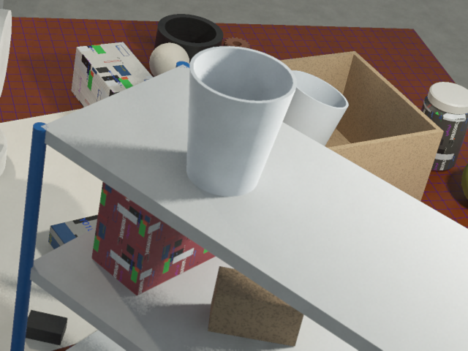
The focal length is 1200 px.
Give me the range from the camera to the block at pixel column 46, row 327. Use inches. A rough figure will do. -> The camera is 48 inches from the block at pixel column 46, row 327.
If you measured from the camera, would the box at pixel column 251, row 311 or the ball at pixel column 167, row 58 be closer? -> The box.
State how much farther from the camera the surface at column 449, row 198 is than the cup at pixel column 232, row 123. Use inches. A rough figure will do. -> The gap is 27 inches.
Tell me the distance between the camera and the surface at column 243, row 273. Use inches. A rough figure will do. -> Roughly 35 inches from the viewpoint.
Which is farther away in this picture, the surface at column 399, row 181 or the surface at column 268, row 255? -> The farther one is the surface at column 399, row 181.
What's the distance from my viewpoint to the surface at column 69, row 117 (inches)? A rough figure will do. -> Depth: 40 inches.
